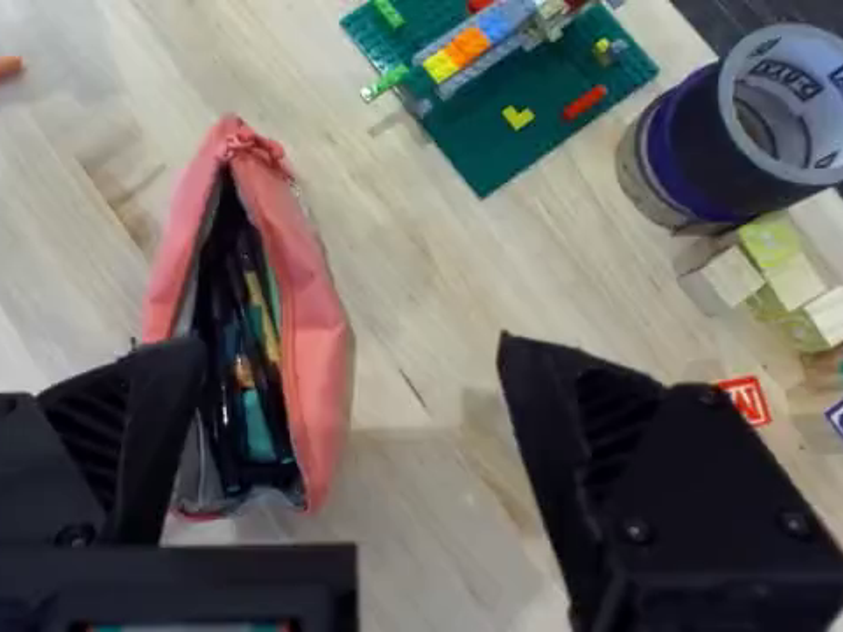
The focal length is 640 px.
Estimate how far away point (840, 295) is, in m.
0.390
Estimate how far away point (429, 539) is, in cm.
38.8
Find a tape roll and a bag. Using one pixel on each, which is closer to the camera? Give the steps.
Tape roll: pixel (761, 114), depth ≈ 40.5 cm
Bag: pixel (311, 308), depth ≈ 33.3 cm
Comparison: 33.3 < 40.5
Closer to the camera: bag
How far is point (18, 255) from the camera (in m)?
0.412
